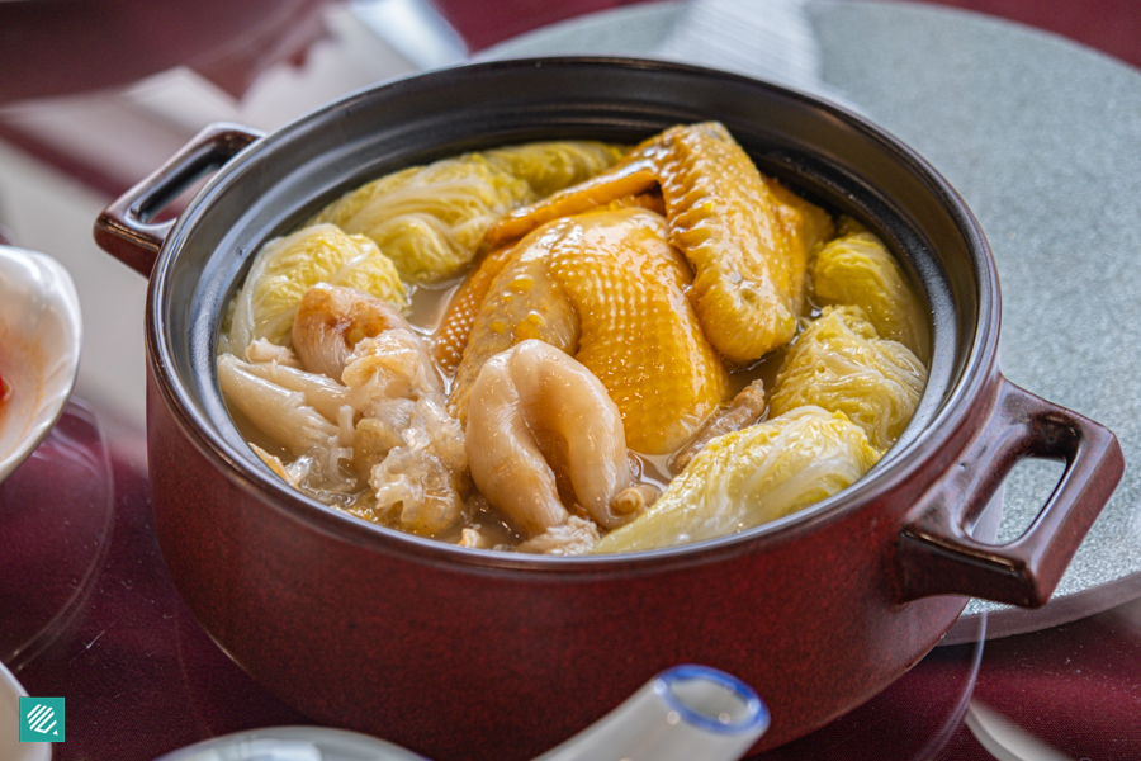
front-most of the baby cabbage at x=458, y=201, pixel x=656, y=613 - Pixel x=656, y=613
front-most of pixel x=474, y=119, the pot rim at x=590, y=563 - The pot rim at x=590, y=563
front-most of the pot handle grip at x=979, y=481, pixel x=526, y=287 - The pot handle grip at x=979, y=481
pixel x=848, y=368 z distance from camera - 511 mm
